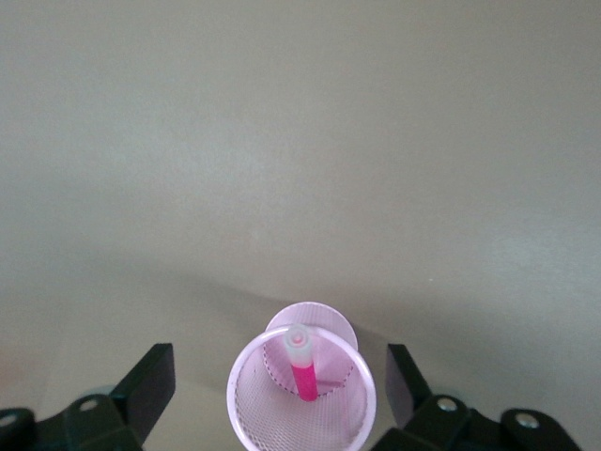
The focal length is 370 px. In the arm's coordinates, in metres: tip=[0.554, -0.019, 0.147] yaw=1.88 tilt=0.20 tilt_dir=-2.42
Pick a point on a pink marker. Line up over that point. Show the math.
Pink marker: pixel (302, 370)
Going straight down, the gripper lands at: (288, 350)
Gap right in the image ≈ 0.005 m
Gap up in the image ≈ -0.018 m
Image right, in the arm's axes = (cos(yaw), sin(yaw)) = (cos(1.88), sin(1.88)) = (-0.304, 0.953)
Image up, in the arm's axes = (-sin(yaw), cos(yaw)) = (-0.953, -0.304)
Move = gap right × image right + gap up × image up = 0.005 × (-0.304, 0.953) + (-0.018) × (-0.953, -0.304) = (0.016, 0.010) m
Goal = tip + move = (0.554, -0.019) + (0.016, 0.010) = (0.570, -0.009) m
Distance to move = √(0.016² + 0.010²) = 0.019 m
Already lined up (within 0.02 m)? 0.019 < 0.02, so yes
